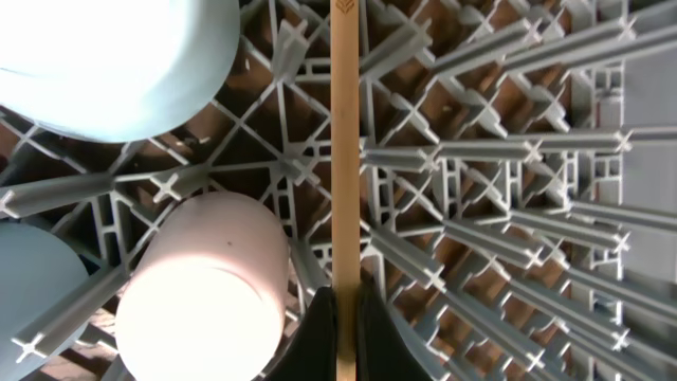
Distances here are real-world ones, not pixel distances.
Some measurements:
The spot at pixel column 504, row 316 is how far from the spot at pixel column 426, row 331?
around 6.8 centimetres
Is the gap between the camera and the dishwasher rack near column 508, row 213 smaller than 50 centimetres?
yes
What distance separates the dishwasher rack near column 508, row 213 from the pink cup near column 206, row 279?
around 21.6 centimetres
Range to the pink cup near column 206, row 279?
around 11.6 centimetres
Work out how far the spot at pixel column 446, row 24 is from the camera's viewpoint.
around 23.2 centimetres
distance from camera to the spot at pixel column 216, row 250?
around 12.2 centimetres
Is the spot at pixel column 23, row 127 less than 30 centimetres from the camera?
yes
